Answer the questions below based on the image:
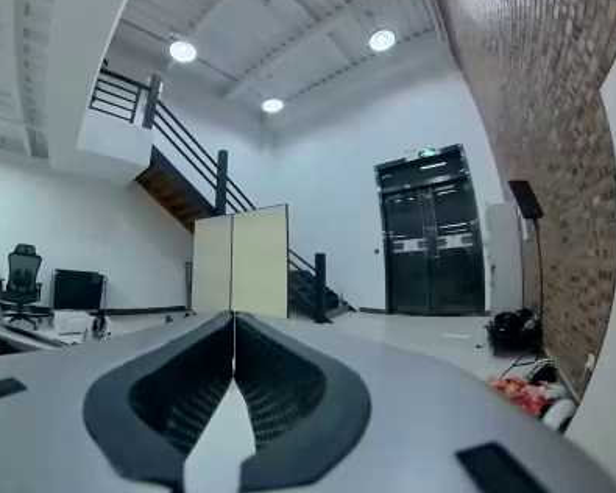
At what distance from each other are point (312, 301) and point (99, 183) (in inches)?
183.53

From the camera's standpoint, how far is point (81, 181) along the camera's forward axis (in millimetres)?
2716

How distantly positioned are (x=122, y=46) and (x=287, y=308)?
20.394ft

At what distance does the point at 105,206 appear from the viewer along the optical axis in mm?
3117

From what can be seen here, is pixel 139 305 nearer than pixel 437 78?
Yes

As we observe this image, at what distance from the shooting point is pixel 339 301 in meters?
5.465

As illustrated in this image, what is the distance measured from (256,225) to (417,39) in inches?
233.81

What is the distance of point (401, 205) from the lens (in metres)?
5.093

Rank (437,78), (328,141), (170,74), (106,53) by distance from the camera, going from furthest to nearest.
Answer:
(328,141)
(437,78)
(170,74)
(106,53)

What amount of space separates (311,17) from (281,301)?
5394mm

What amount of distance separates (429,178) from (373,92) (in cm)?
251.5

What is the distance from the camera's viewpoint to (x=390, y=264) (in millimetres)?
5227

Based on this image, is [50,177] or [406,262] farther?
[406,262]

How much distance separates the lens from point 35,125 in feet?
4.807

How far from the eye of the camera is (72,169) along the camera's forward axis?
234.7cm

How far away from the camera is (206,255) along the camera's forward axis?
10.760ft

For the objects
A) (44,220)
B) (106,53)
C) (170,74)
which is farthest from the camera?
(170,74)

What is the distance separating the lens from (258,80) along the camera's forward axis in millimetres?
5253

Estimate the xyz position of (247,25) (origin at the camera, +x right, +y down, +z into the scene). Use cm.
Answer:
(-97.3, -459.6, 350.9)

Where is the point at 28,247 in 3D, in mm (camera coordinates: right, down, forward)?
(-3814, 245, 1854)

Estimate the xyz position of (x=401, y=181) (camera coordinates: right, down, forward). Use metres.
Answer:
(2.070, -1.324, 5.073)

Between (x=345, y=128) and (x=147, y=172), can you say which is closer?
(x=147, y=172)

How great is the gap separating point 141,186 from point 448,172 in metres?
6.187
